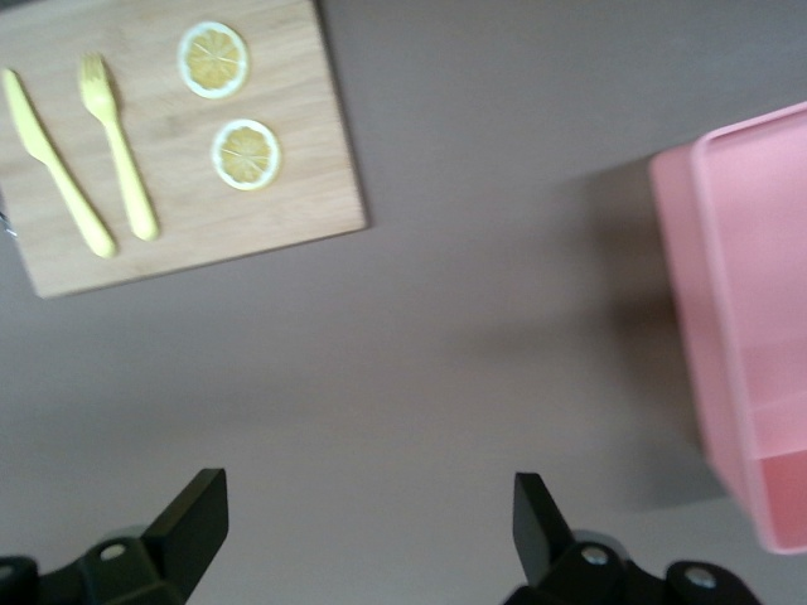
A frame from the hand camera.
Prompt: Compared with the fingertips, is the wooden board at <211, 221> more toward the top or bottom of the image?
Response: top

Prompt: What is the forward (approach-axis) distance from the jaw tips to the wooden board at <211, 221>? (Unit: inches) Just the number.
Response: 11.4

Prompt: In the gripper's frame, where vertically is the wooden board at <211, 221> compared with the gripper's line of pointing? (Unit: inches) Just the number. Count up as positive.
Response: 4.0

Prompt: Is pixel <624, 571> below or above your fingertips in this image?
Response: below

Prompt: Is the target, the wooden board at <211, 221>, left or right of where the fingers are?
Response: left

